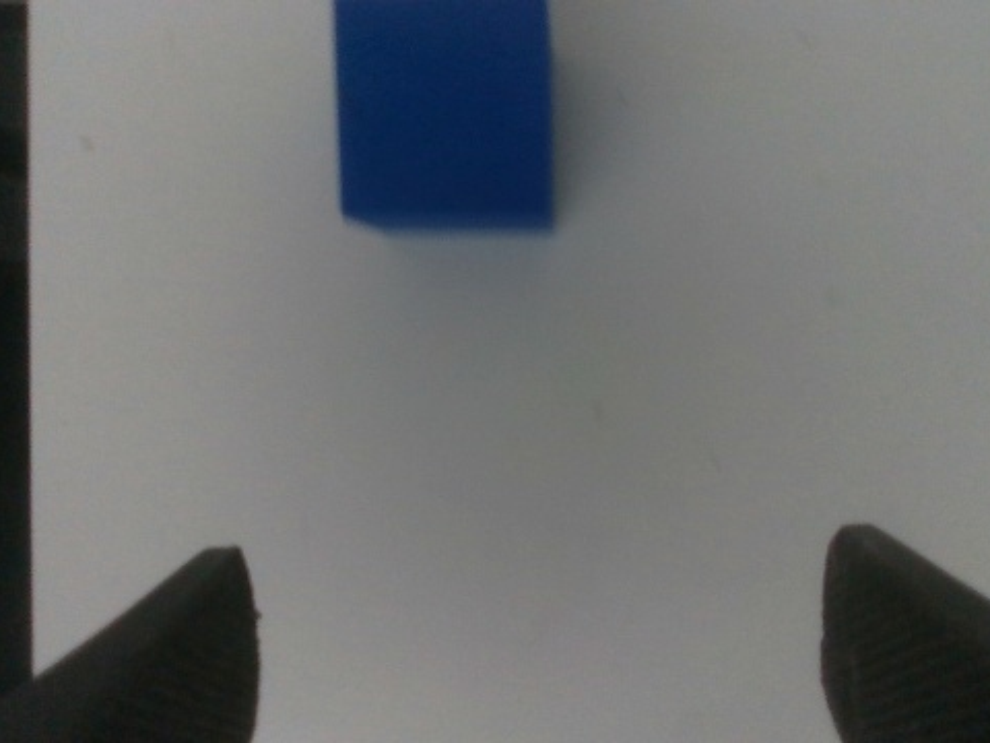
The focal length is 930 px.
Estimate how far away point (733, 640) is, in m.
0.265
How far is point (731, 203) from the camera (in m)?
0.258
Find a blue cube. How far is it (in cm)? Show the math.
Position in the image: (442, 65)
Opposite edges: (339, 114), (549, 114)
Size in the image = 549 - 339 = 210 px
True size: about 4.7 cm
Depth = focal length * true size / size in the image = 930 * 4.7 / 210 = 20.8 cm
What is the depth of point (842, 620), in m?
0.112
